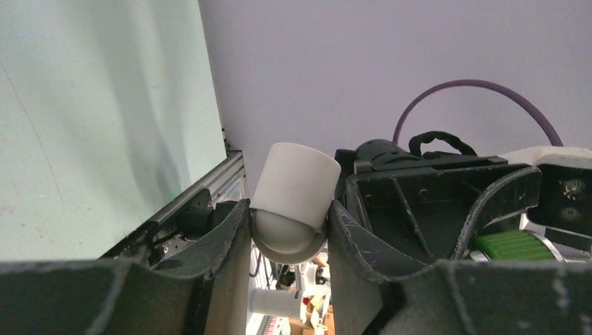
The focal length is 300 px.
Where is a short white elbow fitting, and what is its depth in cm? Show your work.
Pixel: (294, 191)
Opposite edges: (279, 262), (304, 146)
Apparent span = √((304 - 279)² + (262 - 146)²) = 119 px
Real span ≈ 5.2 cm
Distance from the camera = focal length · real span / apparent span = 300 · 5.2 / 119 = 13.1 cm
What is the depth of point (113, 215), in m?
0.444
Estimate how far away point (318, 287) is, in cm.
155.4
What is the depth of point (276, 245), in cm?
12.6
